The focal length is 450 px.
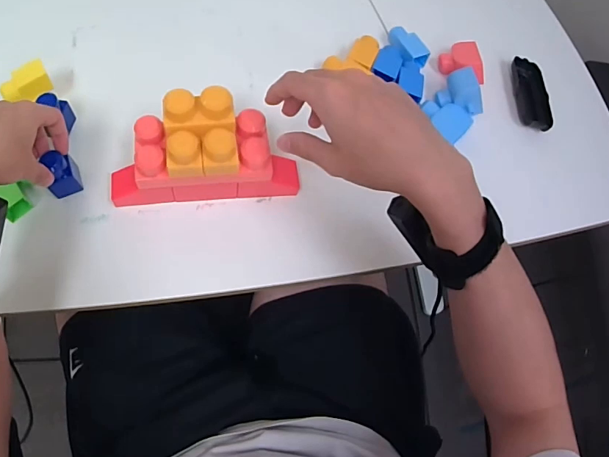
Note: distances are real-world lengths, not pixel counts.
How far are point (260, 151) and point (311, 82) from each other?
0.345ft

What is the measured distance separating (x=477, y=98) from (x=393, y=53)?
0.389 feet

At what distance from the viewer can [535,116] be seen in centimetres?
59.0

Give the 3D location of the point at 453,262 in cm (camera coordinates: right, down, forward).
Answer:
(11.0, 2.4, 31.5)

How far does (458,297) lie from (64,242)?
375mm

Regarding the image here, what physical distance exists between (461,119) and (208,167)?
328 mm

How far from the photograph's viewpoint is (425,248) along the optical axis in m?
0.348

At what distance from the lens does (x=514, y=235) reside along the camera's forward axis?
561 mm

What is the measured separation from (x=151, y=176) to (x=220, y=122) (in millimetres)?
84

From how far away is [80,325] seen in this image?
49.6 centimetres

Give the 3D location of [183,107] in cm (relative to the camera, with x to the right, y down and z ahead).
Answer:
(-10.1, -10.5, 37.0)

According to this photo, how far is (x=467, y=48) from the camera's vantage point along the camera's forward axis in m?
0.563

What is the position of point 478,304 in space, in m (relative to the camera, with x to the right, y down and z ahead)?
(0.137, 0.055, 0.324)

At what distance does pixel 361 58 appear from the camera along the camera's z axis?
1.717ft

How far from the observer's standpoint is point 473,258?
30.7 cm

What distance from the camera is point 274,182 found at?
1.511 feet

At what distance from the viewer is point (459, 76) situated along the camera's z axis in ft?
1.688
